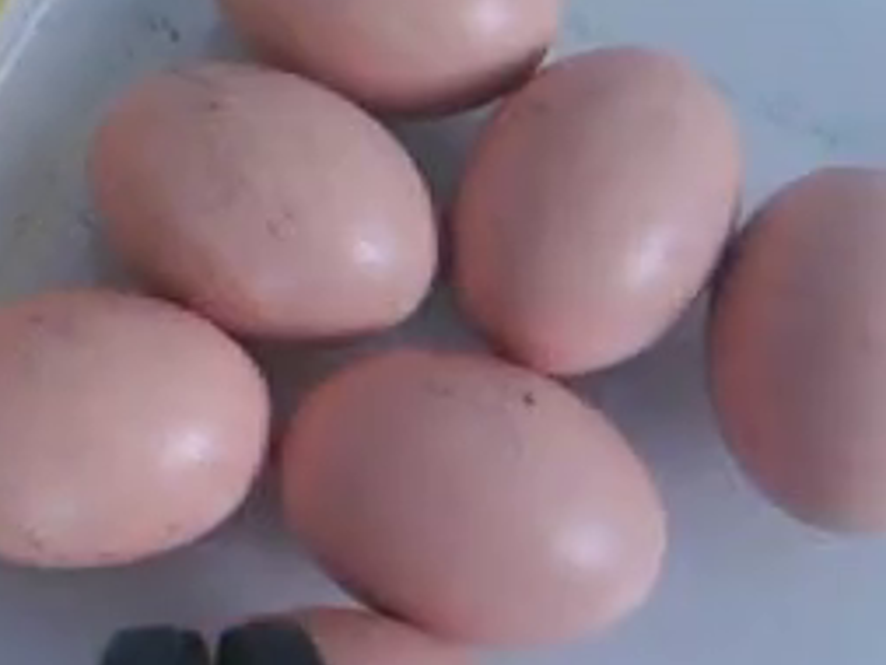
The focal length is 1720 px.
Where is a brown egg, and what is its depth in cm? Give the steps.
Position in the image: (859, 334)
Edges: (857, 169), (857, 530)
Size in the image = 530 - 169 = 361 px
Physical size: about 5.6 cm
Distance from the camera = focal length * physical size / size in the image = 1720 * 5.6 / 361 = 26.7 cm
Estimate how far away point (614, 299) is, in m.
0.258
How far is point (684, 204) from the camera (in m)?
0.259
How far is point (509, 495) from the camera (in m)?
0.241
